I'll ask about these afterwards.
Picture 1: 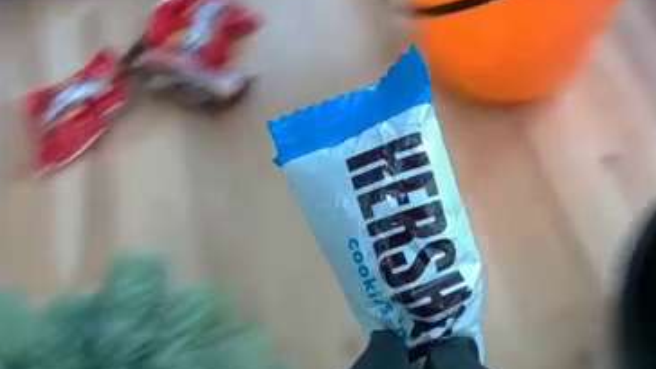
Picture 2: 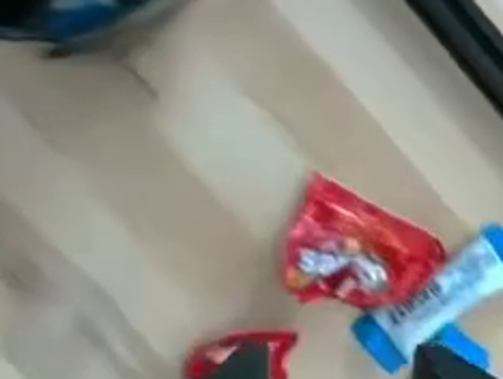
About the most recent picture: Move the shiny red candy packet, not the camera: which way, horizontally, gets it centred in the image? left
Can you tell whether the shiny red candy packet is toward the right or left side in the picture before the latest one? left
